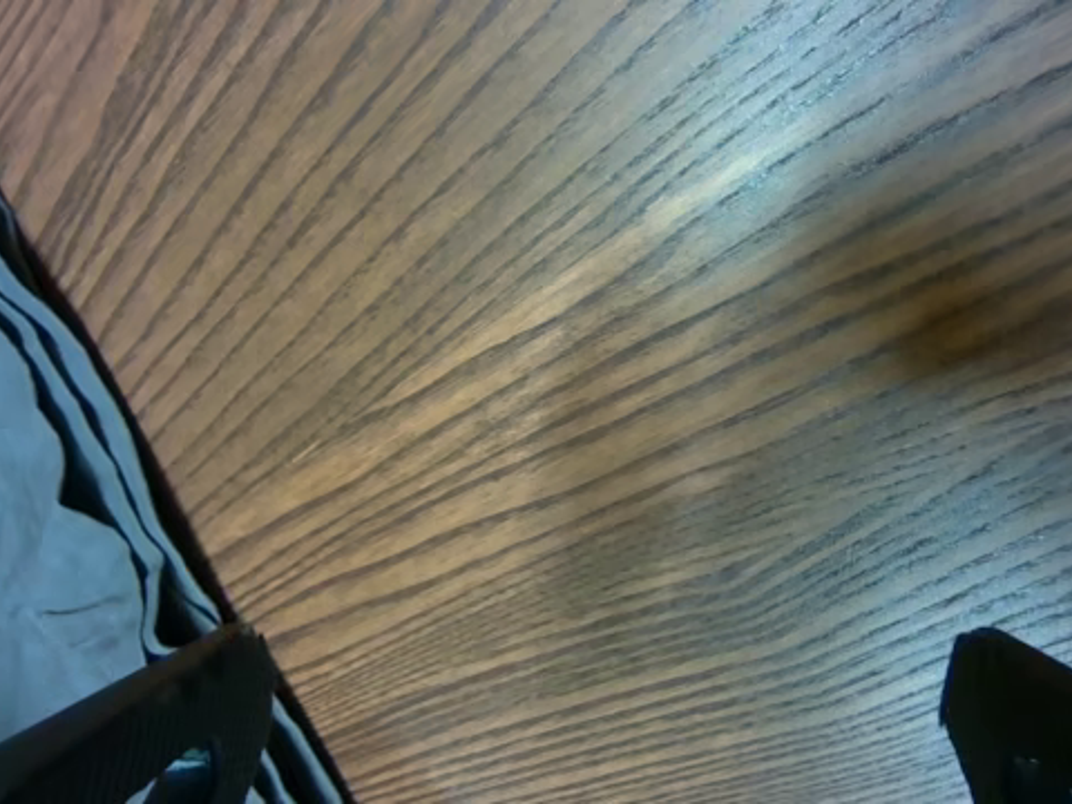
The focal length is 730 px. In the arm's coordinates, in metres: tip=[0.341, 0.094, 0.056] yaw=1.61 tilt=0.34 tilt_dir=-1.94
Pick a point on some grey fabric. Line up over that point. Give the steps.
Grey fabric: pixel (21, 604)
Spot straight below the gripper: (705, 478)
Error right in the picture ≈ -0.221 m
Error up in the picture ≈ -0.070 m
Picture right, in the arm's axes = (cos(yaw), sin(yaw)) = (cos(1.61), sin(1.61)) = (-0.039, 0.999)
Picture up, in the arm's axes = (-sin(yaw), cos(yaw)) = (-0.999, -0.039)
Move = error right × picture right + error up × picture up = -0.221 × (-0.039, 0.999) + (-0.070) × (-0.999, -0.039) = (0.079, -0.218) m
Target = tip + move = (0.341, 0.094) + (0.079, -0.218) = (0.420, -0.124) m
Length of the move = √(0.079² + (-0.218)²) = 0.232 m
Lined up to begin with (within 0.02 m)? 0.232 ≥ 0.02, so no
